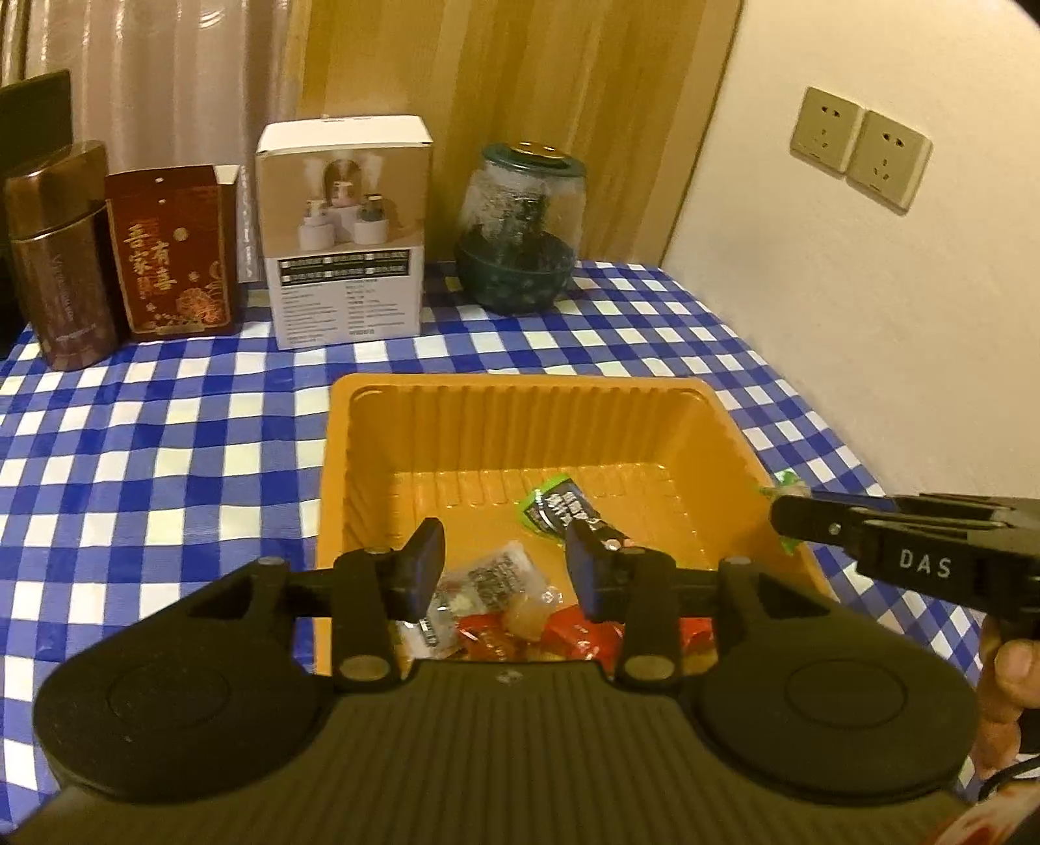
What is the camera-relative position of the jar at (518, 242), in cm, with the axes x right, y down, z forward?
(1.0, -15.4, 42.7)

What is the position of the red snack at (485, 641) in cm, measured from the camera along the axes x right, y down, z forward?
(-1.0, 11.4, 22.0)

